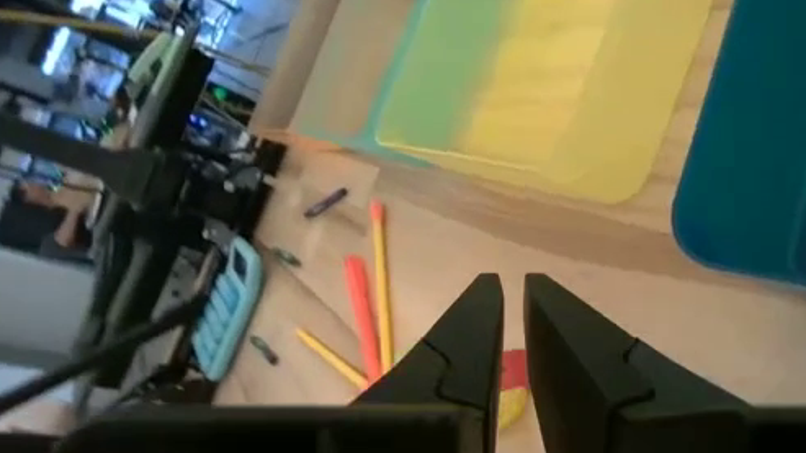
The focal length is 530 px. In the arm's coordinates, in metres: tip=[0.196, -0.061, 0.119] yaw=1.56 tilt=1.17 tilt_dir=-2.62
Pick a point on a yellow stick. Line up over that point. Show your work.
Yellow stick: pixel (376, 205)
Spot straight below the gripper: (803, 389)
Offset right in the image ≈ -0.285 m
Offset up in the image ≈ 0.200 m
Image right, in the arm's axes = (cos(yaw), sin(yaw)) = (cos(1.56), sin(1.56)) = (0.011, 1.000)
Image up, in the arm's axes = (-sin(yaw), cos(yaw)) = (-1.000, 0.011)
Move = offset right × image right + offset up × image up = -0.285 × (0.011, 1.000) + 0.200 × (-1.000, 0.011) = (-0.203, -0.283) m
New position = tip + move = (0.196, -0.061) + (-0.203, -0.283) = (-0.007, -0.344) m
Length of the move = √((-0.203)² + (-0.283)²) = 0.348 m
Already lined up (within 0.02 m)? 0.348 ≥ 0.02, so no
